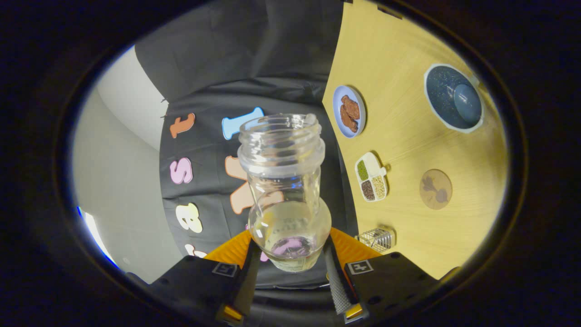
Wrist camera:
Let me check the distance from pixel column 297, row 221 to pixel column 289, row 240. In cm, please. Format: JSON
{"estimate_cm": 1.8}
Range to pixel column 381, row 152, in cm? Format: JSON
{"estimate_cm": 32.5}
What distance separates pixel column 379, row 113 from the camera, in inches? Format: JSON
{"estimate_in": 11.5}
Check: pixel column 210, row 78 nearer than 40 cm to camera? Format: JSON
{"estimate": false}
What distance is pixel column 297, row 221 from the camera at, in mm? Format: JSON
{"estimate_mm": 93}
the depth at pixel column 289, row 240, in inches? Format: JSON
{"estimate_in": 3.7}
